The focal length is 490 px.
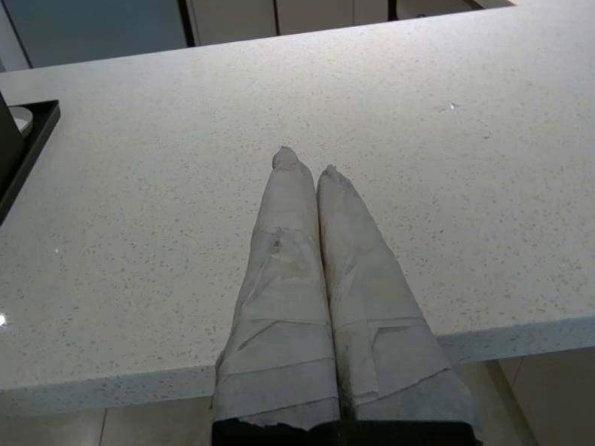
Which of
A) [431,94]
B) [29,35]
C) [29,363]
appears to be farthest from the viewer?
[29,35]

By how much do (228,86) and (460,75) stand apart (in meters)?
0.301

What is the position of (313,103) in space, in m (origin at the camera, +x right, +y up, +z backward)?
(0.019, 0.146, -0.601)

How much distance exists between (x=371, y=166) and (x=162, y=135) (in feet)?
0.819

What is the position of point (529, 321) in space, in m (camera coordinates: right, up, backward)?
(0.160, -0.068, -0.344)

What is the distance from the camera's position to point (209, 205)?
1.515 ft

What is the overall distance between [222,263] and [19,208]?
237mm

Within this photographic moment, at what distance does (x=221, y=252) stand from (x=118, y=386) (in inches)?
5.27

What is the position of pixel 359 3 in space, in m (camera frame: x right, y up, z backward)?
(0.243, 0.865, -1.928)

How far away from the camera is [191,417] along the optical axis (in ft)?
3.899

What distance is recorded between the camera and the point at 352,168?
491 millimetres

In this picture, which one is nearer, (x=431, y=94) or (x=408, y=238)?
(x=408, y=238)

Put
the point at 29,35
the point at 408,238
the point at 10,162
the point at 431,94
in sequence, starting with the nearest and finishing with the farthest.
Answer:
the point at 408,238
the point at 10,162
the point at 431,94
the point at 29,35

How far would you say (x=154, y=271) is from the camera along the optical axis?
401mm

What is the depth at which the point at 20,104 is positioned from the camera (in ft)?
2.186

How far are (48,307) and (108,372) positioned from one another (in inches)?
3.60

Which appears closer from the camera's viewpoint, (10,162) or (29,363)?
(29,363)

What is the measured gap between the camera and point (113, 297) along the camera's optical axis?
38.2 cm

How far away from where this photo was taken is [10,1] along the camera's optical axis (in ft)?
5.532

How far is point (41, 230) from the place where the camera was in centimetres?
45.1

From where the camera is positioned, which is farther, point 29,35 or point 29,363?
point 29,35

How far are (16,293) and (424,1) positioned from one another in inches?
41.30

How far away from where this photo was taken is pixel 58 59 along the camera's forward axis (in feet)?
6.020
